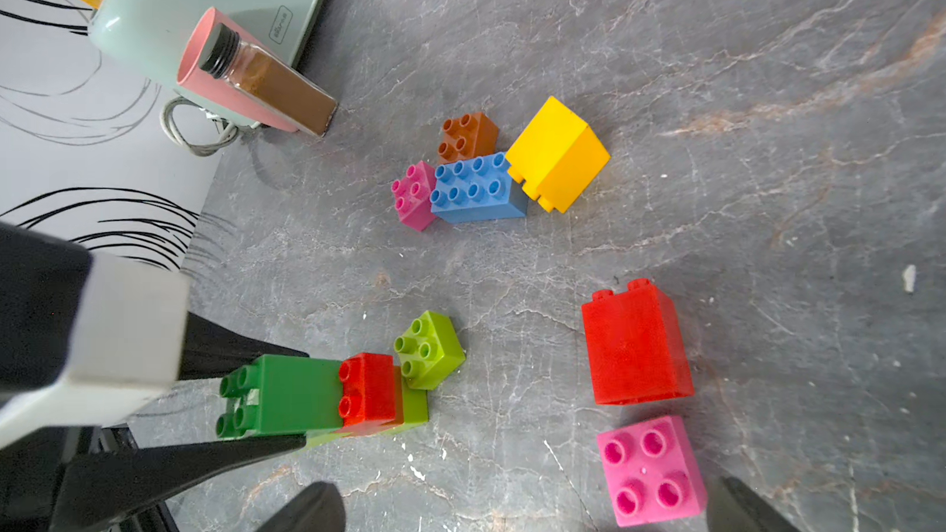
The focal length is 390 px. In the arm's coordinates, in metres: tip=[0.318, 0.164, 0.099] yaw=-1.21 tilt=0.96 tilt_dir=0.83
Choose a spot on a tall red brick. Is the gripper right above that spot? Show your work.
Tall red brick: at (635, 346)
Spot straight below the gripper: (627, 474)
Gap right in the image ≈ 0.012 m
Gap up in the image ≈ 0.044 m
Image right, in the arm's axes = (cos(yaw), sin(yaw)) = (cos(-1.21), sin(-1.21)) = (0.353, -0.936)
Image up, in the arm's axes = (-sin(yaw), cos(yaw)) = (0.936, 0.353)
Move = gap right × image right + gap up × image up = 0.012 × (0.353, -0.936) + 0.044 × (0.936, 0.353) = (0.045, 0.004) m
Goal = tip + move = (0.318, 0.164) + (0.045, 0.004) = (0.363, 0.168) m
Distance to move = √(0.045² + 0.004²) = 0.045 m
Lined up (within 0.02 m)? 0.045 ≥ 0.02, so no
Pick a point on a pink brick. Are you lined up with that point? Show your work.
Pink brick: at (647, 470)
Spot straight below the gripper: (627, 474)
Gap right in the image ≈ 0.008 m
Gap up in the image ≈ 0.002 m
Image right, in the arm's axes = (cos(yaw), sin(yaw)) = (cos(-1.21), sin(-1.21)) = (0.353, -0.936)
Image up, in the arm's axes = (-sin(yaw), cos(yaw)) = (0.936, 0.353)
Move = gap right × image right + gap up × image up = 0.008 × (0.353, -0.936) + 0.002 × (0.936, 0.353) = (0.005, -0.007) m
Goal = tip + move = (0.318, 0.164) + (0.005, -0.007) = (0.323, 0.157) m
Distance to move = √(0.005² + (-0.007)²) = 0.009 m
Lined up (within 0.02 m)? 0.009 < 0.02, so yes
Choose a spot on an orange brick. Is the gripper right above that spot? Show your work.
Orange brick: at (468, 137)
Spot straight below the gripper: (627, 474)
Gap right in the image ≈ -0.088 m
Gap up in the image ≈ 0.181 m
Image right, in the arm's axes = (cos(yaw), sin(yaw)) = (cos(-1.21), sin(-1.21)) = (0.353, -0.936)
Image up, in the arm's axes = (-sin(yaw), cos(yaw)) = (0.936, 0.353)
Move = gap right × image right + gap up × image up = -0.088 × (0.353, -0.936) + 0.181 × (0.936, 0.353) = (0.138, 0.146) m
Goal = tip + move = (0.318, 0.164) + (0.138, 0.146) = (0.456, 0.310) m
Distance to move = √(0.138² + 0.146²) = 0.201 m
Lined up (within 0.02 m)? 0.201 ≥ 0.02, so no
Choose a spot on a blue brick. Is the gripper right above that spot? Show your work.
Blue brick: at (479, 187)
Spot straight below the gripper: (627, 474)
Gap right in the image ≈ -0.073 m
Gap up in the image ≈ 0.140 m
Image right, in the arm's axes = (cos(yaw), sin(yaw)) = (cos(-1.21), sin(-1.21)) = (0.353, -0.936)
Image up, in the arm's axes = (-sin(yaw), cos(yaw)) = (0.936, 0.353)
Move = gap right × image right + gap up × image up = -0.073 × (0.353, -0.936) + 0.140 × (0.936, 0.353) = (0.105, 0.118) m
Goal = tip + move = (0.318, 0.164) + (0.105, 0.118) = (0.423, 0.282) m
Distance to move = √(0.105² + 0.118²) = 0.158 m
Lined up (within 0.02 m)? 0.158 ≥ 0.02, so no
